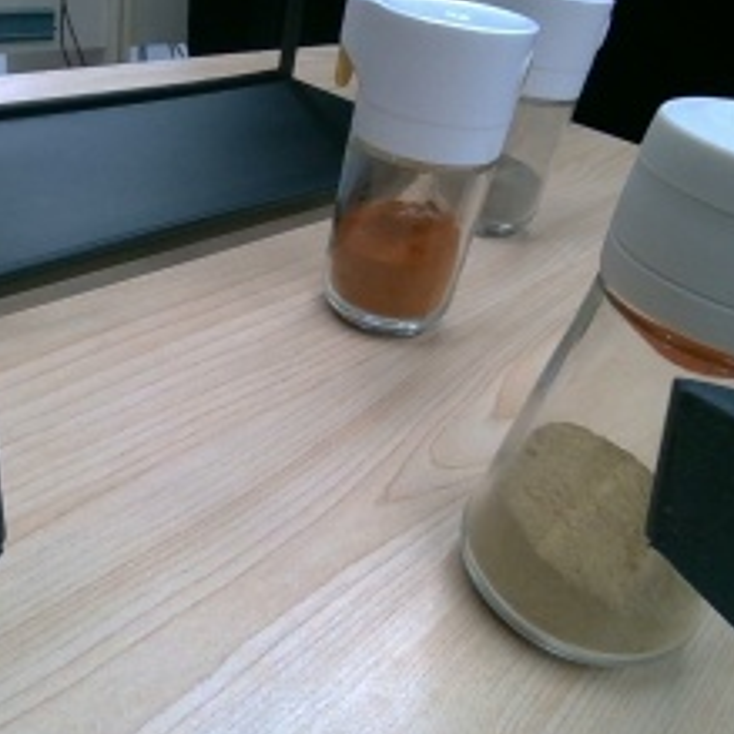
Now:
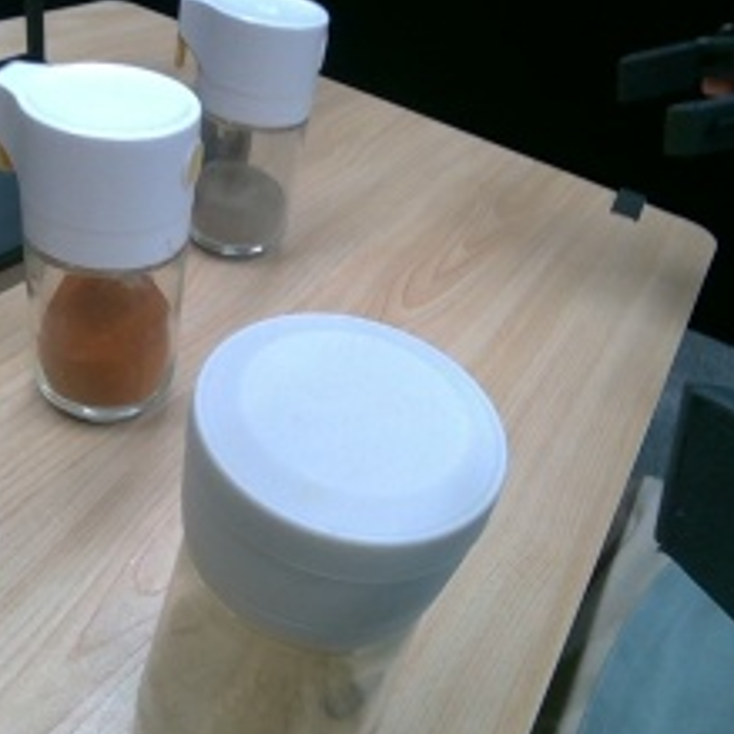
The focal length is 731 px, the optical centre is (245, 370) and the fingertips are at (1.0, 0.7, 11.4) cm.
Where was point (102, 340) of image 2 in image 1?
[401, 249]
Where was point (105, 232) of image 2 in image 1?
[442, 125]
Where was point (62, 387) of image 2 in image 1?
[354, 294]
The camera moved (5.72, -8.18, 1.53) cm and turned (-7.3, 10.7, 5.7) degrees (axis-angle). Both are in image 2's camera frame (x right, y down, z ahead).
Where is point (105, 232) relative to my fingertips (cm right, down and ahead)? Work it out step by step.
Match in image 1: (442, 125)
Lens distortion: small
With the camera's turn undone = (442, 125) rotated by (7.3, -10.7, -5.7) degrees = (277, 13)
Shift in y = 13 - 232 = -219 px
Pixels from centre = 13 - 370 = -357 px
Depth = (focal length × move down - pixels from centre × move ahead) / shift = (731 × (-8.18) - (-357) × 1.53) / (-219) = (-5979.58 - (-546.21)) / (-219) = -5433.37 / (-219) = 24.8 cm
Right of the camera = (x - centre x) × depth / focal length = (105 - 245) × 24.8 / 731 = -4.7 cm
Down from the camera = (y - centre y) × depth / focal length = (232 - 370) × 24.8 / 731 = -4.7 cm
Offset = (right, down, depth) - fingertips = (-4.7, -4.7, 24.8) - (1.0, 0.7, 11.4) = (-5.7, -5.4, 13.4) cm
If I closed now, would that point be between the fingertips? no
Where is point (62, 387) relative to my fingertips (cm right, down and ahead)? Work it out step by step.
Match in image 1: (354, 294)
Lens distortion: small
With the camera's turn undone = (354, 294) rotated by (7.3, -10.7, -5.7) degrees = (205, 195)
Shift in y = 195 - 387 = -192 px
Pixels from centre = 195 - 370 = -175 px
Depth = (focal length × move down - pixels from centre × move ahead) / shift = (731 × (-8.18) - (-175) × 1.53) / (-192) = (-5979.58 - (-267.75)) / (-192) = -5711.83 / (-192) = 29.7 cm
Right of the camera = (x - centre x) × depth / focal length = (62 - 245) × 29.7 / 731 = -7.4 cm
Down from the camera = (y - centre y) × depth / focal length = (387 - 370) × 29.7 / 731 = 0.7 cm
Offset = (right, down, depth) - fingertips = (-7.4, 0.7, 29.7) - (1.0, 0.7, 11.4) = (-8.4, 0.0, 18.3) cm
If I closed now, would that point be between the fingertips? no
